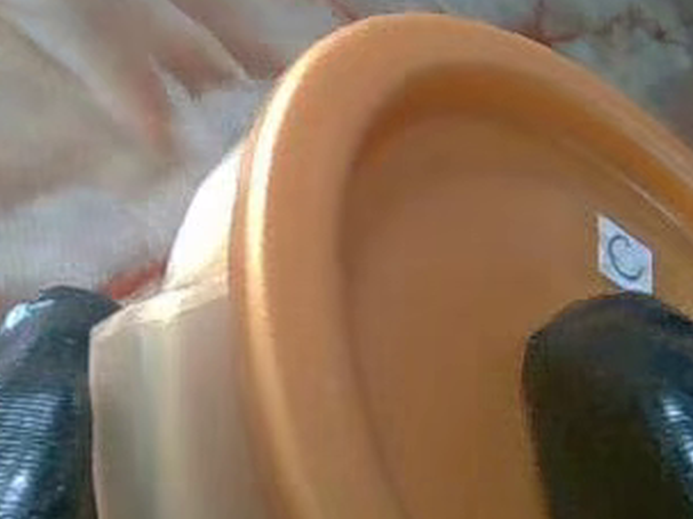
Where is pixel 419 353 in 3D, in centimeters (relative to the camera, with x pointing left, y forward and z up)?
(-0.8, 10.0, -1.0)

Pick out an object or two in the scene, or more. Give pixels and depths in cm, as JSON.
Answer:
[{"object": "bowl", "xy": [442, 394], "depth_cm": 9.9}, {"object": "small white sticker", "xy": [625, 257], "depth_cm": 15.7}]

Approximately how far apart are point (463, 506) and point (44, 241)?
82 mm

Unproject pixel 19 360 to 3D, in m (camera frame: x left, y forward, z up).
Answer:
(0.031, 0.086, -0.010)

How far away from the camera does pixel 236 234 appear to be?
0.08 m

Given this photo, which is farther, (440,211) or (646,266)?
(646,266)

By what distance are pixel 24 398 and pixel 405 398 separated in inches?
1.44

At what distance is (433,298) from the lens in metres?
0.11

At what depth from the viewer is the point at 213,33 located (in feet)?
0.67

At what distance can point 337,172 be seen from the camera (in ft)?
0.31

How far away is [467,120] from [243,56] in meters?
0.08

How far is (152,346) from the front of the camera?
0.257 feet

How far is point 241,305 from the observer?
0.242ft

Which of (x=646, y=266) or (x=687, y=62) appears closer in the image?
(x=646, y=266)

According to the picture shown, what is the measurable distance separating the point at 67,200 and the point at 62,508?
9.1cm

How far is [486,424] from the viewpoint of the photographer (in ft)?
0.34

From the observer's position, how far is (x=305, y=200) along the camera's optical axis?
0.09 m

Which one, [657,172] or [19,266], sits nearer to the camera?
[19,266]
